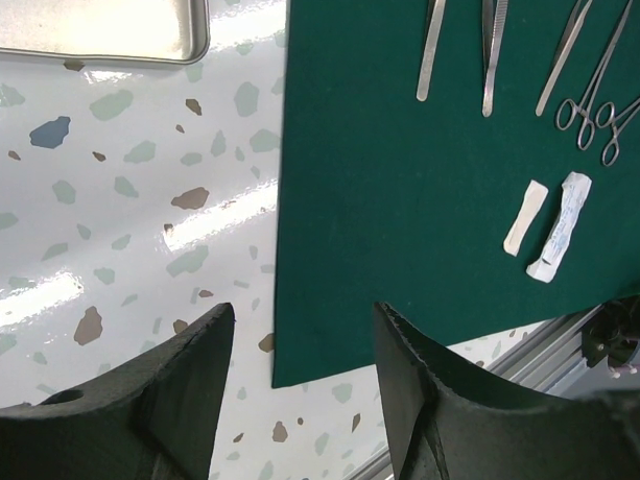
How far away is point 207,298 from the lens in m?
0.251

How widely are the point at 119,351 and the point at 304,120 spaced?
0.173 meters

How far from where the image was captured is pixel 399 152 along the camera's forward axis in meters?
0.288

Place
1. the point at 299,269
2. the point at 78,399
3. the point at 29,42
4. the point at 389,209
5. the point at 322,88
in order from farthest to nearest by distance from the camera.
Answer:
1. the point at 389,209
2. the point at 299,269
3. the point at 322,88
4. the point at 29,42
5. the point at 78,399

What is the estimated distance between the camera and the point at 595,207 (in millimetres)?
432

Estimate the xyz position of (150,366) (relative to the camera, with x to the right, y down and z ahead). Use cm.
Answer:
(-3.7, 2.7, 8.8)

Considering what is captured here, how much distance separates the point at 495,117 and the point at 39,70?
0.304 meters

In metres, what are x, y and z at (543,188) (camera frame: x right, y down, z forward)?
(0.211, -0.049, 0.379)

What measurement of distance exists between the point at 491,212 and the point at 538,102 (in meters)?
0.102

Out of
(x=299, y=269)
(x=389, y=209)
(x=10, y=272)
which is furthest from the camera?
(x=389, y=209)

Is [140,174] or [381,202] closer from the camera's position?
[140,174]

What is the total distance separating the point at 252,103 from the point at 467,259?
229 millimetres

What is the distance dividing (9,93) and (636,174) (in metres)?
0.571

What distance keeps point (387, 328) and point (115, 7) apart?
19.0cm

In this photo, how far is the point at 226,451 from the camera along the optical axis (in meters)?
0.289

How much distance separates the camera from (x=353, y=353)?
0.320 metres

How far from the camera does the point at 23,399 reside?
0.712 feet

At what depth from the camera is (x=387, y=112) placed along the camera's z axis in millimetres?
275

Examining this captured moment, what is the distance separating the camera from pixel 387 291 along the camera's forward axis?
32.0 centimetres

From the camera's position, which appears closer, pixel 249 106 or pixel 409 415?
pixel 409 415

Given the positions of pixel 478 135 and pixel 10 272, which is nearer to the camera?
pixel 10 272

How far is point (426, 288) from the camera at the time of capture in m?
0.341

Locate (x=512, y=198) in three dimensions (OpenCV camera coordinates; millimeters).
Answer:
(173, -37, 362)
